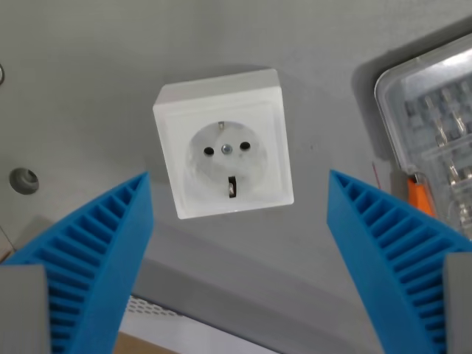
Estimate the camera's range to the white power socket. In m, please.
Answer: 0.231
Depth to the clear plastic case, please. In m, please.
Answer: 0.241
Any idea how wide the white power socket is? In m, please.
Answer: 0.060
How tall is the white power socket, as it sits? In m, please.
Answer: 0.050
